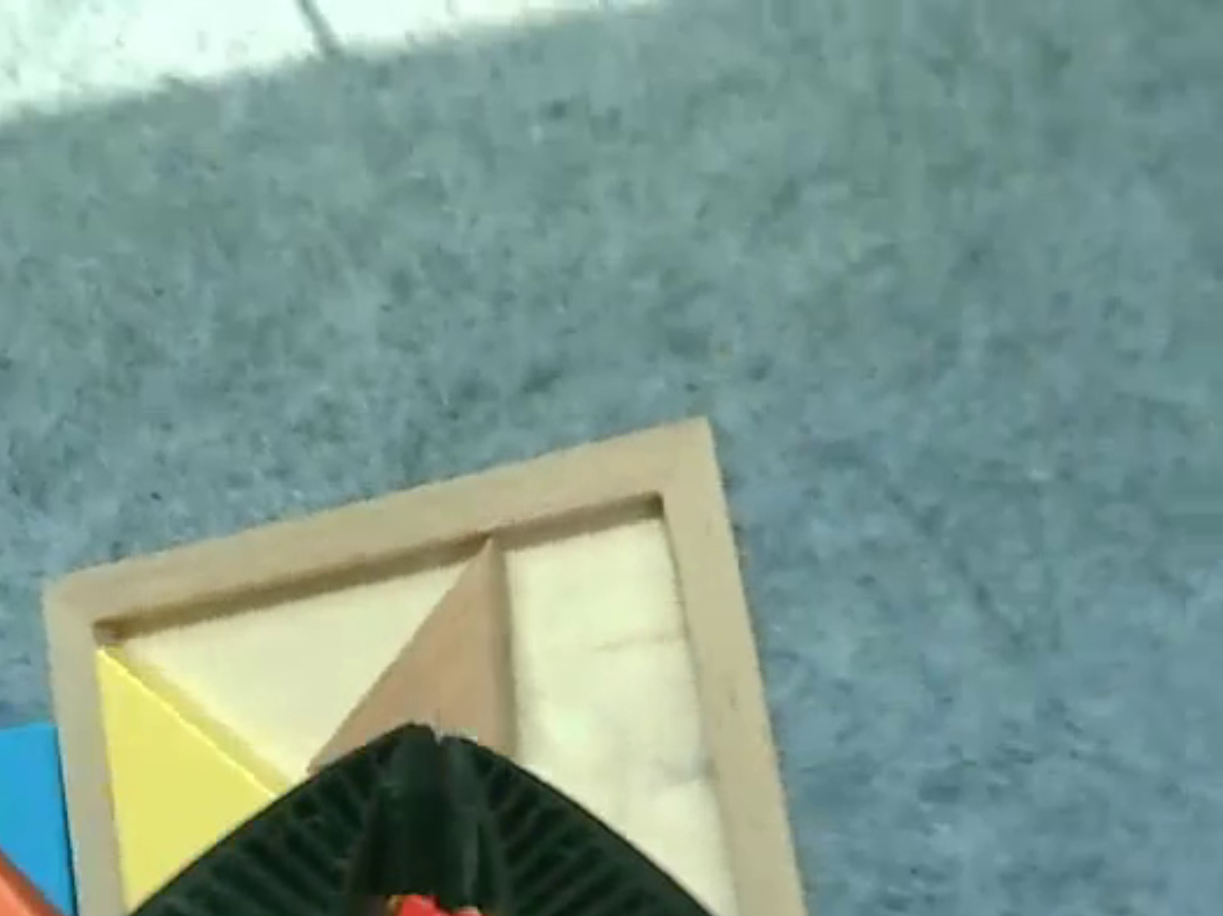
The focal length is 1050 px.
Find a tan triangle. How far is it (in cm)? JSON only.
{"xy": [460, 663], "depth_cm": 16.9}
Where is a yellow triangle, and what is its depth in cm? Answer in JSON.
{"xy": [185, 781], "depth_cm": 17.7}
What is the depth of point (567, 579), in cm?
17.1
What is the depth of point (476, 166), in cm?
18.4
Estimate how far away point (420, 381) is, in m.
0.18
